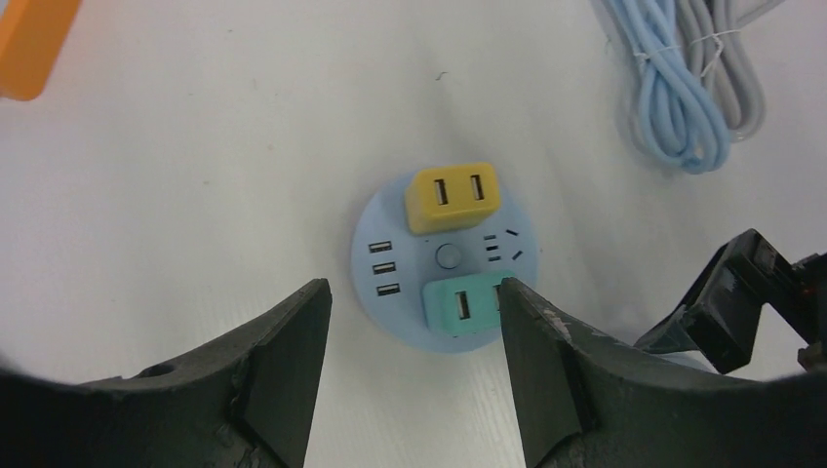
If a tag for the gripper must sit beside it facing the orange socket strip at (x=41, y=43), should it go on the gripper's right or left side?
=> Left
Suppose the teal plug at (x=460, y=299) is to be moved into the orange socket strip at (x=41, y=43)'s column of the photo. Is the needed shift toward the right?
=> No
